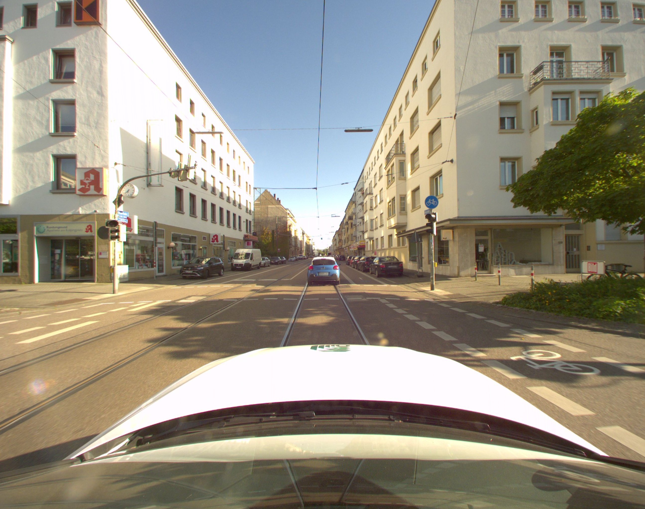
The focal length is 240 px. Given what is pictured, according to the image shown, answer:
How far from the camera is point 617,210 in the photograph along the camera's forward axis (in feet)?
20.1

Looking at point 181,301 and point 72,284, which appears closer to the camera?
point 181,301

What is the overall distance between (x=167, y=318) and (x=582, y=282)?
459 inches

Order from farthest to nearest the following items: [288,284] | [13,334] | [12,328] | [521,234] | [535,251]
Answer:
[521,234] > [535,251] > [288,284] > [12,328] > [13,334]

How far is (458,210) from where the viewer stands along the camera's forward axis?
1394cm

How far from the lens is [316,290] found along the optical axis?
10597 mm

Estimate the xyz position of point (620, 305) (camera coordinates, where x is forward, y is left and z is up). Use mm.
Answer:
(5429, -6596, -1156)

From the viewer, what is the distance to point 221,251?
29.1 metres

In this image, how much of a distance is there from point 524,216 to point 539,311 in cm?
1025

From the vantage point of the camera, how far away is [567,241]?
47.3 feet

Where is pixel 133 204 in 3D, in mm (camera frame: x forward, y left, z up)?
(15504, 12465, 3060)

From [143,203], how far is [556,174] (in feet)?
70.3

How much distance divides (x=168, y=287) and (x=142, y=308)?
6475 mm

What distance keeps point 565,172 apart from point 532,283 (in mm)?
3295

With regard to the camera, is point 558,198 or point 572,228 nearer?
point 558,198

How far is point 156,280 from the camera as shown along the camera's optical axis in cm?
1531

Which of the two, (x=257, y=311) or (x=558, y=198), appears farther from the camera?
(x=558, y=198)

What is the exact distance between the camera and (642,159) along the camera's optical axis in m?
5.35

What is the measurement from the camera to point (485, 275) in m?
13.7

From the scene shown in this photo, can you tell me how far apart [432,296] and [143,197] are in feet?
61.6

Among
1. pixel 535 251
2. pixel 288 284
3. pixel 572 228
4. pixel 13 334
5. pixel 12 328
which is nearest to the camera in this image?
pixel 13 334

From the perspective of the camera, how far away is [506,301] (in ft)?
23.5

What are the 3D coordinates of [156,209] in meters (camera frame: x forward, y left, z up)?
(17.72, 12.49, 3.17)
